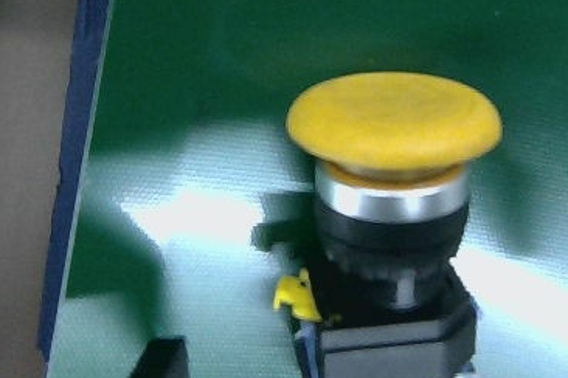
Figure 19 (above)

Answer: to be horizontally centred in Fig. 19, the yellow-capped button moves left.
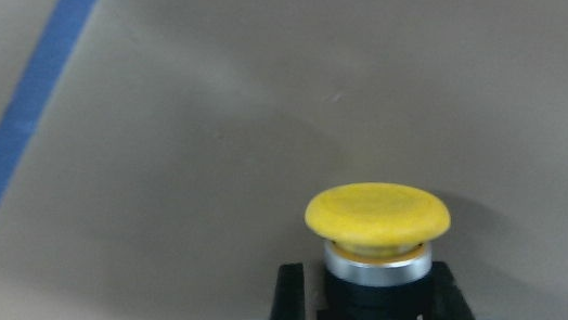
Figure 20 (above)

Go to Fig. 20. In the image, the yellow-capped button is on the right.
